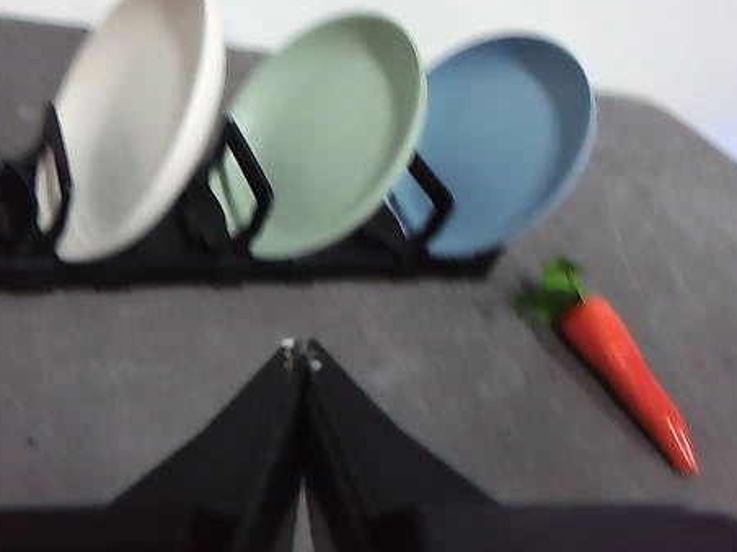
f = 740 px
Input: Side offset from my fingertips to the rack near (x=193, y=248) in inches?
Output: 3.1 to the left
Input: If the end effector travels 7 inches straight along where it's pointed, does it stop short of the rack near (x=193, y=248)?
Output: yes
